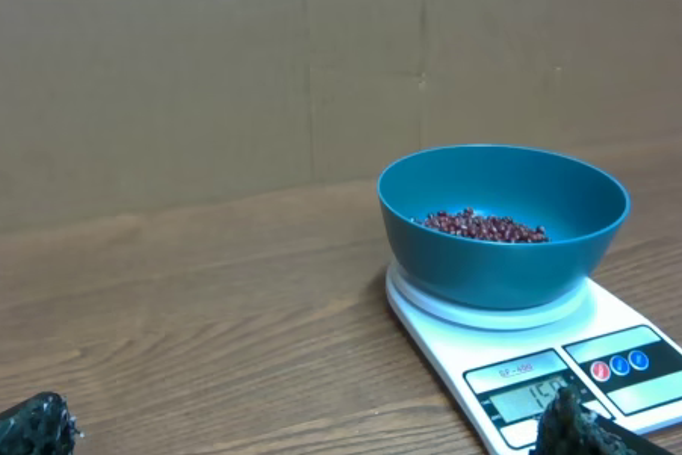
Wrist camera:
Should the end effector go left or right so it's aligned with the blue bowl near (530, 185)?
right
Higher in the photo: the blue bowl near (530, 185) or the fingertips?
the blue bowl near (530, 185)
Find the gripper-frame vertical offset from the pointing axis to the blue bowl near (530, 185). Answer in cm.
down by 5.8 centimetres
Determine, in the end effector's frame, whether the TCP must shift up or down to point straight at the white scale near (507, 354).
down
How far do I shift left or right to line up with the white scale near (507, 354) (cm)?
right by 12.5 centimetres
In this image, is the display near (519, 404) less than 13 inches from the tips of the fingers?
yep
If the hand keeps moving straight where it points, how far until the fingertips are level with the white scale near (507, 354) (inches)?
about 7.2 inches
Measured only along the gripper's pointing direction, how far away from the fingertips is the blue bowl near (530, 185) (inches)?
about 12.4 inches
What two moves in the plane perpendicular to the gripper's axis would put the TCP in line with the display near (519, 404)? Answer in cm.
right by 12.0 centimetres, down by 13.4 centimetres
